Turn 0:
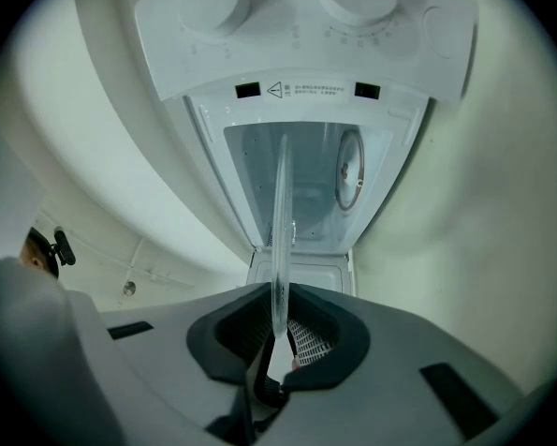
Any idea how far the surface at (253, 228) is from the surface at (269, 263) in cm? 11 centimetres.
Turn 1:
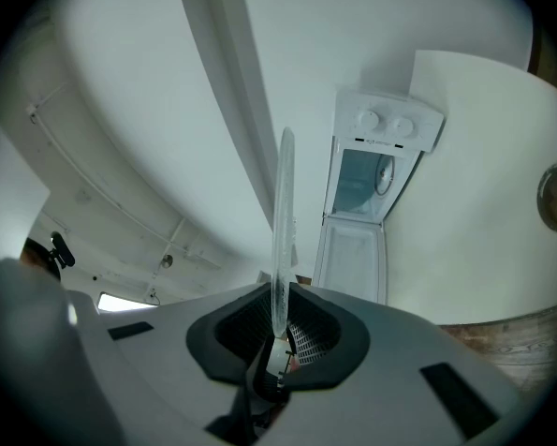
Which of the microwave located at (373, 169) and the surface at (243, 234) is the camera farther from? The surface at (243, 234).
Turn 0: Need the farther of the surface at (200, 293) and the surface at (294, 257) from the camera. The surface at (200, 293).
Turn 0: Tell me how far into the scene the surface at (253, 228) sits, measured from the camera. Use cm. 28 centimetres.
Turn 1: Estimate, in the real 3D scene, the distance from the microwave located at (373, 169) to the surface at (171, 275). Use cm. 323 centimetres.
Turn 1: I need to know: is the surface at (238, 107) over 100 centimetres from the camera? No.
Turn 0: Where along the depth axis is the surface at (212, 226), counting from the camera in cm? 94 centimetres.
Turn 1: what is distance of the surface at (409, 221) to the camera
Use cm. 33 centimetres.
